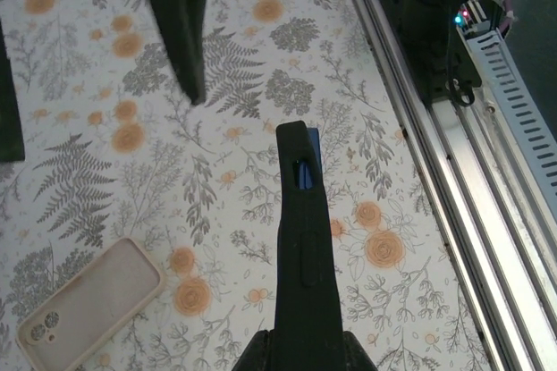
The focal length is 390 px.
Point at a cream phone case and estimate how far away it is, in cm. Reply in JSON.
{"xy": [88, 310], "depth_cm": 40.0}
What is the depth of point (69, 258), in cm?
42.3
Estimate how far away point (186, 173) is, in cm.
44.6
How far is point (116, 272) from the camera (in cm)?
41.1
